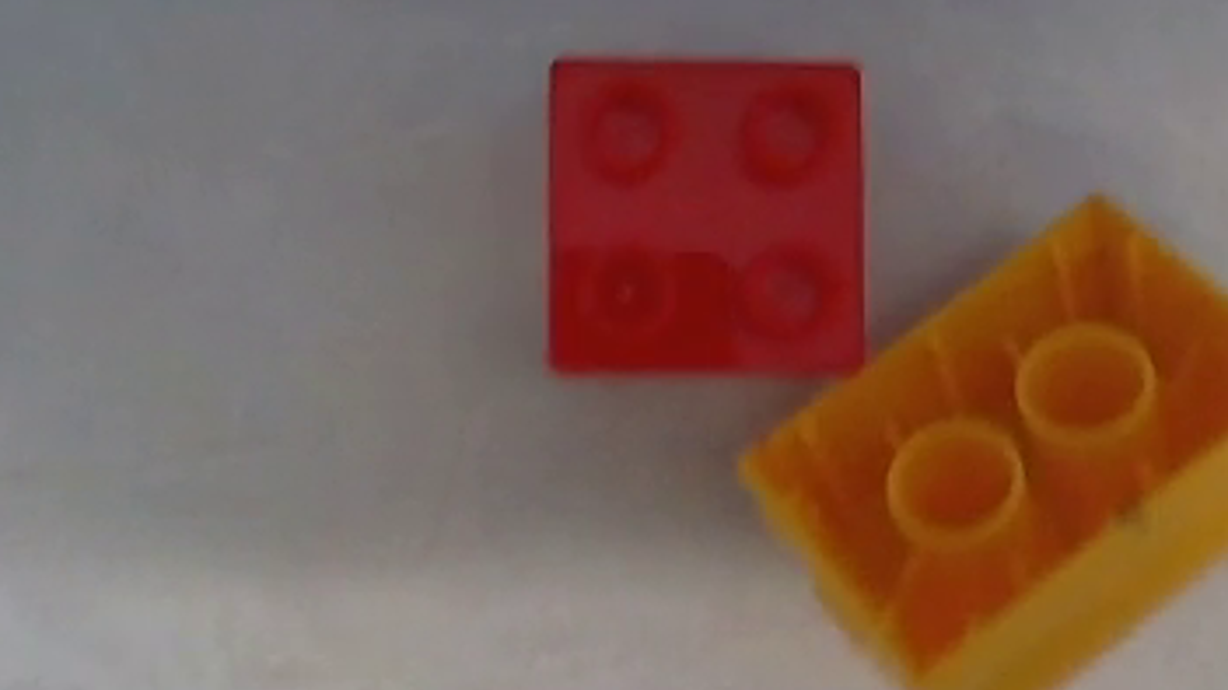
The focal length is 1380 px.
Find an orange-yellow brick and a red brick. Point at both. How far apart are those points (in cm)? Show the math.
Orange-yellow brick: at (1044, 453), depth ≈ 13.2 cm
Red brick: at (704, 211), depth ≈ 13.7 cm
Gap across the image ≈ 4.0 cm
Depth gap = 13.7 − 13.2 = 0.5 cm
Total distance = √(gap across the image² + depth gap²) = √(4.0² + 0.5²) = 4.0 cm
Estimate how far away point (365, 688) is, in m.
0.151
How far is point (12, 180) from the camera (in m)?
0.150
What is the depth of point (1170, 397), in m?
0.130
